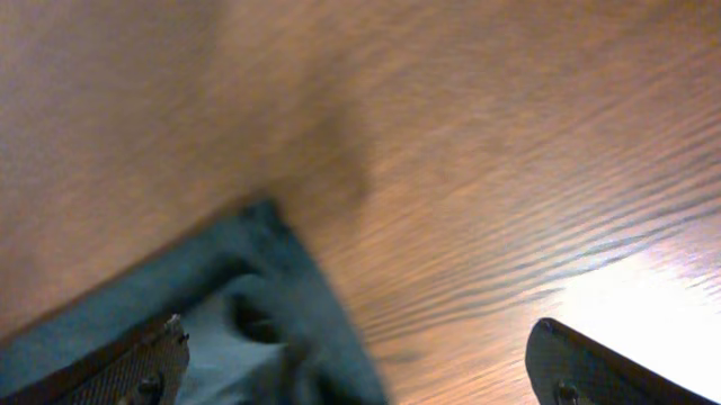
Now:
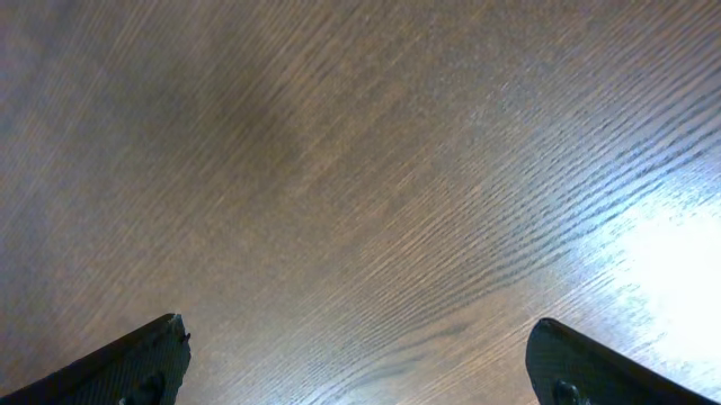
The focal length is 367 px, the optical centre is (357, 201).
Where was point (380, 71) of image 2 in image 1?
[384, 36]
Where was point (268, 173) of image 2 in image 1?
[236, 124]
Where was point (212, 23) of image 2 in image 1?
out of view
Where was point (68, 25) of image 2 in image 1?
out of view
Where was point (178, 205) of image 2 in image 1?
[130, 138]
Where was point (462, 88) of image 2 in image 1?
[469, 72]
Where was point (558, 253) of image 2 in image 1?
[542, 289]
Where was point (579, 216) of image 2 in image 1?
[575, 249]
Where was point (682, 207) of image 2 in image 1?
[698, 264]
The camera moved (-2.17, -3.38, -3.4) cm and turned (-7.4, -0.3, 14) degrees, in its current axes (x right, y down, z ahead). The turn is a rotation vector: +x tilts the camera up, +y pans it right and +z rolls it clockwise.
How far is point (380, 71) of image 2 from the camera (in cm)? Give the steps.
Match in image 1: (384, 36)
Lens distortion: small
With the camera's turn undone = (384, 36) rotated by (7.4, 0.3, -14) degrees = (338, -26)
Shift in y = -26 - 71 = -97 px
Pixels from centre = -26 - 201 = -227 px
Depth = (focal length * move down - pixels from centre * move ahead) / shift = (367 * (-3.38) - (-227) * (-3.4)) / (-97) = (-1240.46 - 771.8) / (-97) = -2012.26 / (-97) = 20.7 cm
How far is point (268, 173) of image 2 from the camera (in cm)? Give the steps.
Match in image 1: (236, 124)
Lens distortion: small
With the camera's turn undone = (236, 124) rotated by (7.4, 0.3, -14) degrees = (213, 106)
Shift in y = 106 - 173 = -67 px
Pixels from centre = 106 - 201 = -95 px
Depth = (focal length * move down - pixels from centre * move ahead) / shift = (367 * (-3.38) - (-95) * (-3.4)) / (-67) = (-1240.46 - 323) / (-67) = -1563.46 / (-67) = 23.3 cm
